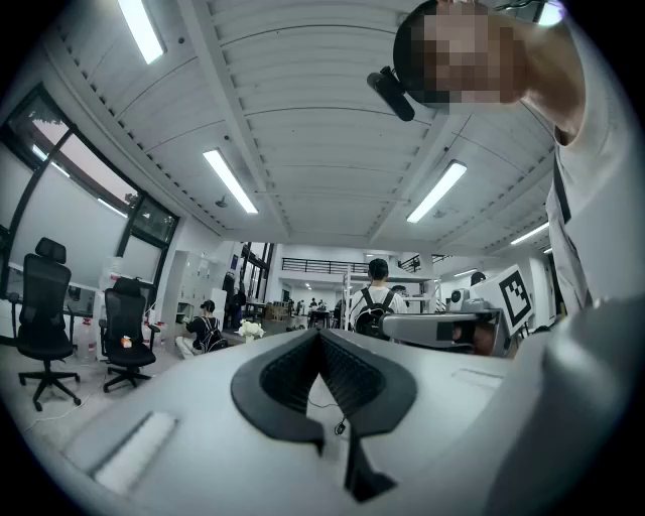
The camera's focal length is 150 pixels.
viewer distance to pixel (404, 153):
4.8 ft
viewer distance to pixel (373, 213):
8.9 ft
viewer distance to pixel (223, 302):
11.0 ft
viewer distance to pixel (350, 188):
7.2 ft
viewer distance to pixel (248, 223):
11.5 ft
